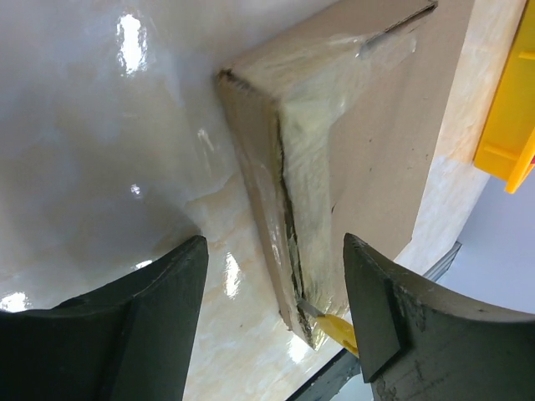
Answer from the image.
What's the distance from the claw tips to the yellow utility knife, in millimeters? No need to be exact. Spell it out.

Sixty-two millimetres

